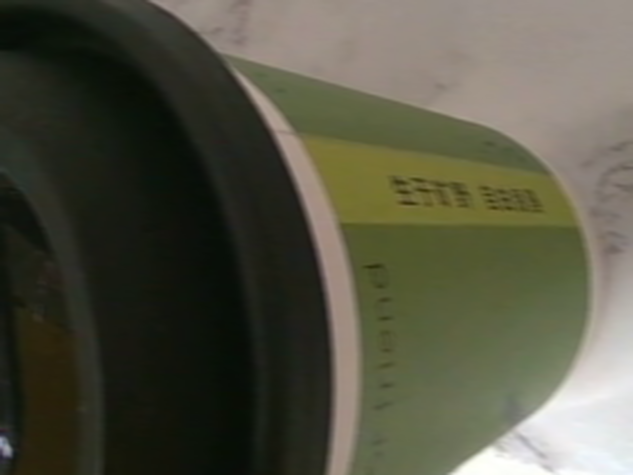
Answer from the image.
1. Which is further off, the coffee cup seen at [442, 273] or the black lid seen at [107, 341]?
the coffee cup
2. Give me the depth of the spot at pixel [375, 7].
0.209 m
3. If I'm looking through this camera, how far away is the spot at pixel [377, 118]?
0.125 m
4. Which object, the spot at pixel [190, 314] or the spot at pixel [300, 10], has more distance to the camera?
the spot at pixel [300, 10]
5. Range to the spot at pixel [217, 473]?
0.091 m
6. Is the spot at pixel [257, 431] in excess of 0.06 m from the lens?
yes
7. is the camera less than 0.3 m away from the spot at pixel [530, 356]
yes
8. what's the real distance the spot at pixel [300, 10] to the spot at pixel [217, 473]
0.156 m
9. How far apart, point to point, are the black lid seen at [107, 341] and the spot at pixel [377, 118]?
0.058 m
